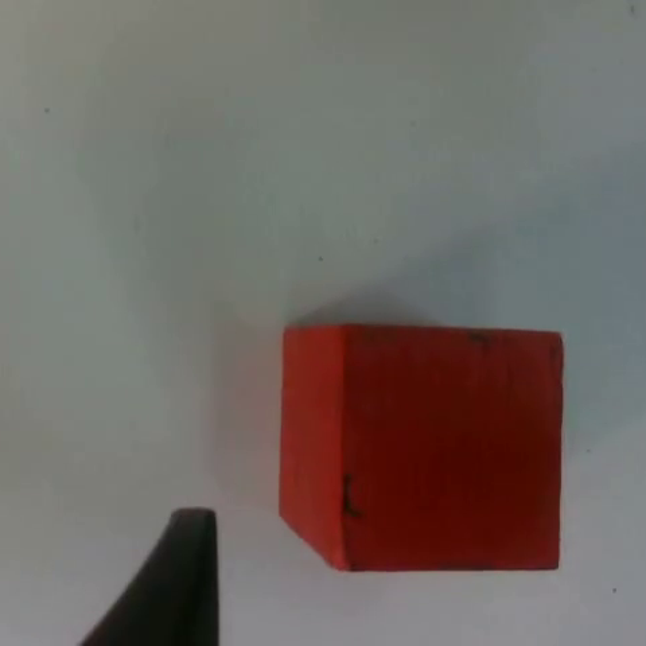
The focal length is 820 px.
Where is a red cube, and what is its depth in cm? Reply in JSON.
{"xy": [421, 438], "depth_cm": 16.6}
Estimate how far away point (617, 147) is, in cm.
22.8
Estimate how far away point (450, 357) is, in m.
0.17
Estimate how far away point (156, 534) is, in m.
0.20
